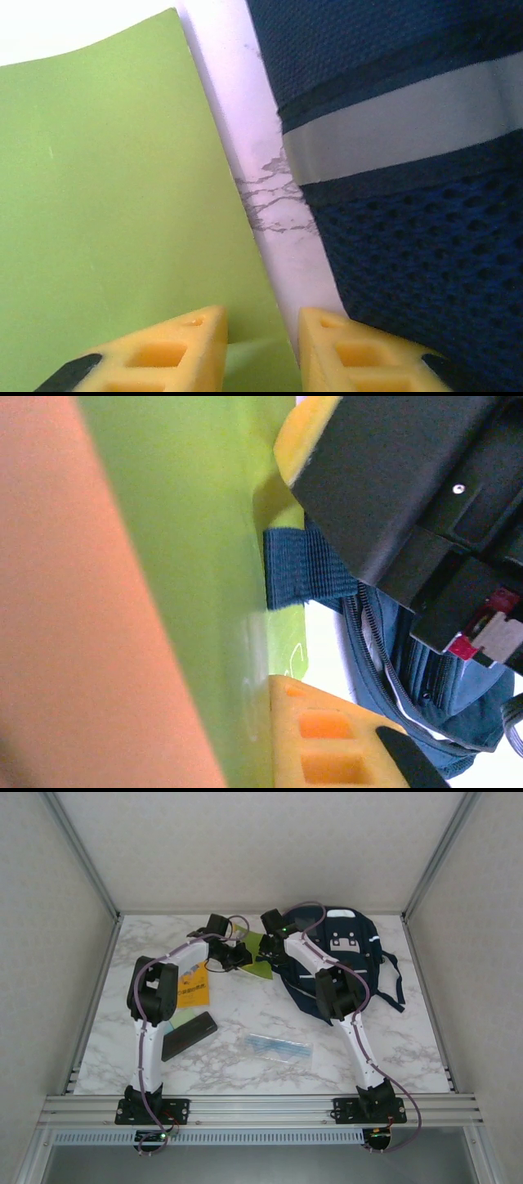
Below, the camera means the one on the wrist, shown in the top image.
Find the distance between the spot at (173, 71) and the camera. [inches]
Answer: approx. 3.9 inches
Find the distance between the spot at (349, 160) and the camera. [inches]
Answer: approx. 2.9 inches
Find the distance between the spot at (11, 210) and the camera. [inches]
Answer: approx. 4.8 inches
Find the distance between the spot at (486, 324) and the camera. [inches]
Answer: approx. 2.5 inches
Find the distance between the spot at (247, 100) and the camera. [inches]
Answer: approx. 3.7 inches
